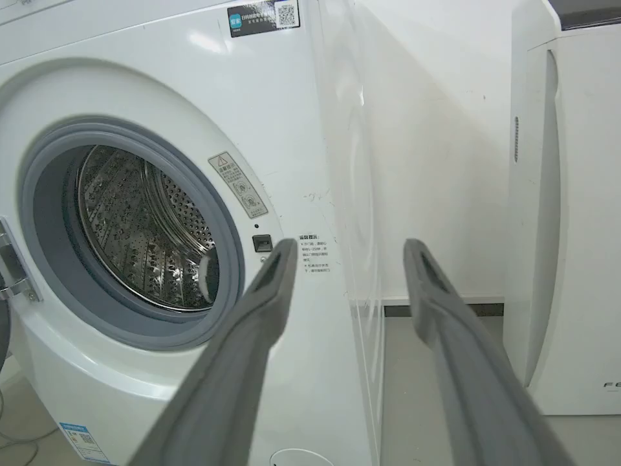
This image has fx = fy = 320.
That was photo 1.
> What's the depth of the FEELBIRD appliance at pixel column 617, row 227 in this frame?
397 mm
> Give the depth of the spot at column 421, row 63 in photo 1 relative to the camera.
714 mm
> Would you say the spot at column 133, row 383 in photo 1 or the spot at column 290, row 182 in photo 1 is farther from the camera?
the spot at column 133, row 383 in photo 1
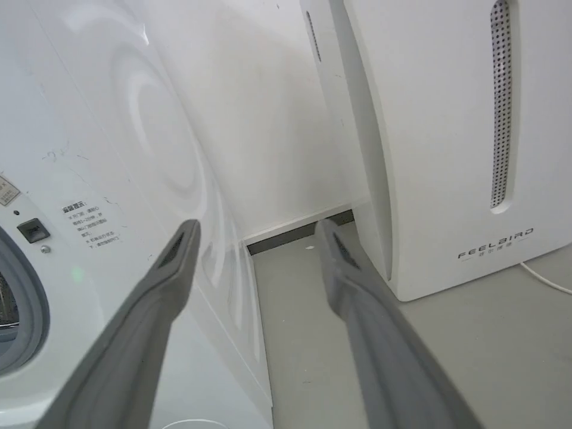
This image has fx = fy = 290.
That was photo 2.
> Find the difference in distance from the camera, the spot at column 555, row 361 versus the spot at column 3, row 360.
153 mm
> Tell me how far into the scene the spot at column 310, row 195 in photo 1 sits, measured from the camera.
335 mm
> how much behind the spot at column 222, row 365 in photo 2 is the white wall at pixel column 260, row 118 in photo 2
375 mm
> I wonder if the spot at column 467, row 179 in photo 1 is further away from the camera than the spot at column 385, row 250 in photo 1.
nope
